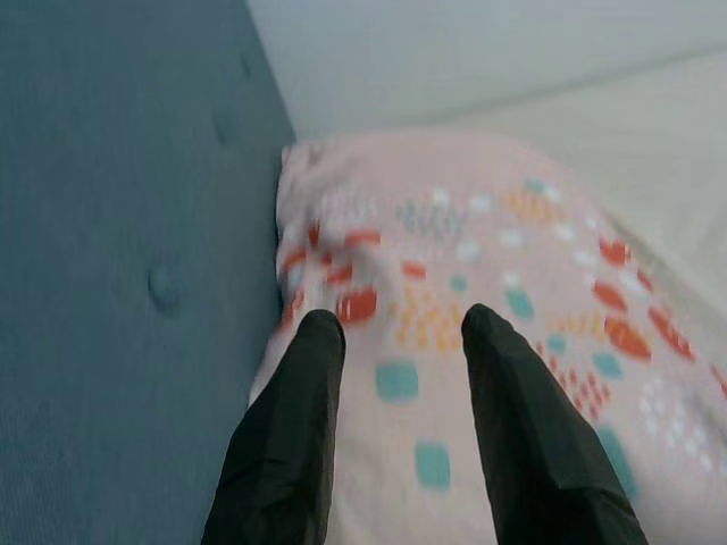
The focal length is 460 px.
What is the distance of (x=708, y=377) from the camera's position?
30.8 centimetres

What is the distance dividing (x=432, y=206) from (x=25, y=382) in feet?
1.09

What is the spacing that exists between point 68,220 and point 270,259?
0.863 feet

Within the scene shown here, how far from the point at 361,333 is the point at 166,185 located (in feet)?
0.48

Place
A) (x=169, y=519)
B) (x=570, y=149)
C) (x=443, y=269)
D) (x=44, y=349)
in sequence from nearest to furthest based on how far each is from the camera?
1. (x=44, y=349)
2. (x=169, y=519)
3. (x=443, y=269)
4. (x=570, y=149)

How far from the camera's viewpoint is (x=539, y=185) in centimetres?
45.9

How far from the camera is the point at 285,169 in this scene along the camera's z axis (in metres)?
0.56

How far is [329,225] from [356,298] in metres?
0.11

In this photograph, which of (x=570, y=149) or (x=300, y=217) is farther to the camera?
(x=570, y=149)

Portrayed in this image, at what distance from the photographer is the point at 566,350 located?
0.953ft

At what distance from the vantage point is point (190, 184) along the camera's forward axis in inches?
11.92

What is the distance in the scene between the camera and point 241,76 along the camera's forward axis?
557mm

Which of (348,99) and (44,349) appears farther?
(348,99)

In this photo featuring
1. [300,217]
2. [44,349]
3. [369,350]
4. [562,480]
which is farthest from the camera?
[300,217]

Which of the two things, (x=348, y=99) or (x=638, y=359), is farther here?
(x=348, y=99)

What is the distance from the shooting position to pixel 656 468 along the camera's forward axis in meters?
0.24

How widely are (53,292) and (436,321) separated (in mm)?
205

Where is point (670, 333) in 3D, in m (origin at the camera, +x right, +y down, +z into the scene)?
(0.220, 0.040, 0.333)

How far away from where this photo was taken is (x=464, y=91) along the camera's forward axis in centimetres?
89.4

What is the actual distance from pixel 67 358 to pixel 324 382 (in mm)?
125

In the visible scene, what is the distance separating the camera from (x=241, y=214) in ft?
1.28

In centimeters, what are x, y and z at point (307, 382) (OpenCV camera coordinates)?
(-0.9, 1.7, 7.5)

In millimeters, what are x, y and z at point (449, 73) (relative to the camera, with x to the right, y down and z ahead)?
(161, -380, 873)
